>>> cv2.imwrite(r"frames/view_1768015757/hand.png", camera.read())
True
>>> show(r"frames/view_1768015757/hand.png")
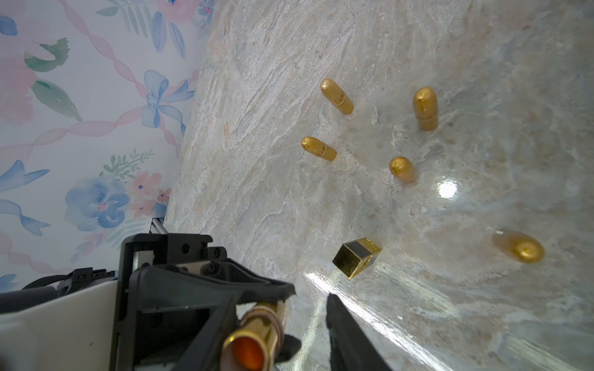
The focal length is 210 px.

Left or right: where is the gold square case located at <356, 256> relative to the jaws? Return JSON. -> {"estimate": "right"}
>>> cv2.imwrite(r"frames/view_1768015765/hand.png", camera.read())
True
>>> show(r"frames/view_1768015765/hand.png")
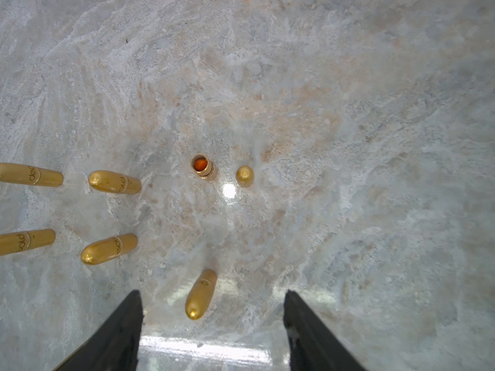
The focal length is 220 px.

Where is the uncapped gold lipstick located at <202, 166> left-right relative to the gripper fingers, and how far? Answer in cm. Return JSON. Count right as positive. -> {"right_cm": -1.3}
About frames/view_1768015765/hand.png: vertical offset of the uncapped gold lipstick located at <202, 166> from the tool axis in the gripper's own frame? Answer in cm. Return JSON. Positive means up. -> {"up_cm": 0.7}
